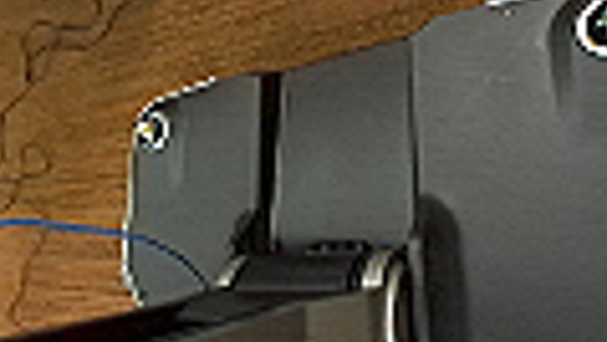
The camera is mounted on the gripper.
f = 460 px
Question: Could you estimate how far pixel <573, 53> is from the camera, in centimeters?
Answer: Looks like 40.9cm.

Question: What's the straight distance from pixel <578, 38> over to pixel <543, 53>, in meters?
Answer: 0.029m

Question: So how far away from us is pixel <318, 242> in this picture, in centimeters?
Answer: Its depth is about 51.8cm.

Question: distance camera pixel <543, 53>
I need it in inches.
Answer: About 16.6in.

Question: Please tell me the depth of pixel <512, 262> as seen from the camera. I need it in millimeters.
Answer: It's roughly 398mm from the lens.

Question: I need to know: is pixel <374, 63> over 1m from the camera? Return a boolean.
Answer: false

